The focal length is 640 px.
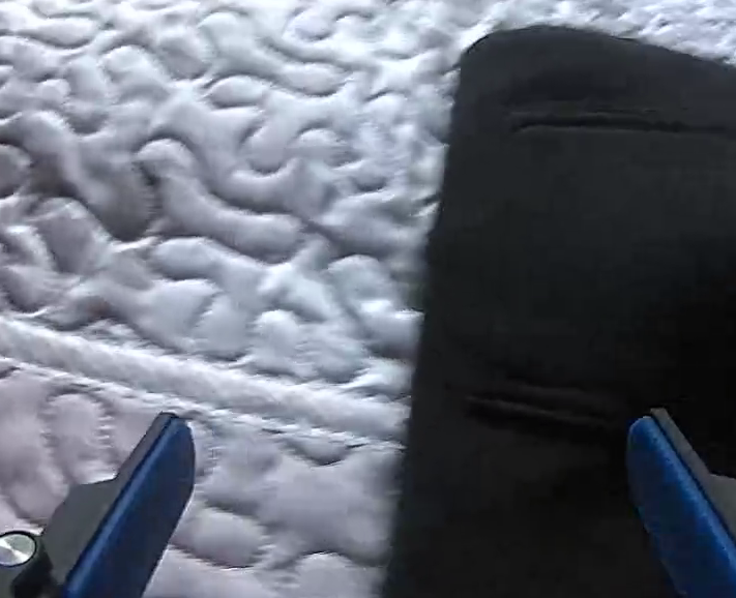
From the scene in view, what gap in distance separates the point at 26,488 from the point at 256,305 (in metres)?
0.090

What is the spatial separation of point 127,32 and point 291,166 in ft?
0.298

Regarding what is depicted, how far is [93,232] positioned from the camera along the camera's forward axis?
19.2 cm

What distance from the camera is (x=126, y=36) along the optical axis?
0.219 m

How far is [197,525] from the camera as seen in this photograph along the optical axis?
16.0 centimetres

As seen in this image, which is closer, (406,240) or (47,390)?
(47,390)

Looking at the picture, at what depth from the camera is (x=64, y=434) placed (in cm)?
16.4

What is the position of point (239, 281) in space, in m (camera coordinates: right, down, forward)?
(-0.040, -0.005, 0.195)

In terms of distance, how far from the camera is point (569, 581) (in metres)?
0.138

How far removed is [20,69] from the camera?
0.205m

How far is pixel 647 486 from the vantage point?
0.347 ft

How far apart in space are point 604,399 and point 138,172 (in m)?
0.161

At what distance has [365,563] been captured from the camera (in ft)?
0.539

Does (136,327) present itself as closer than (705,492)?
No

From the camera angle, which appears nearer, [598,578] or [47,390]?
[598,578]

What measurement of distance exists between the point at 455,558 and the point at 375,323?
79 mm

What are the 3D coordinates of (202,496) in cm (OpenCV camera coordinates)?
(-4.6, 5.4, 16.5)

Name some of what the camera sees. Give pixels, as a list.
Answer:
- black folded fabric pants (723, 307)
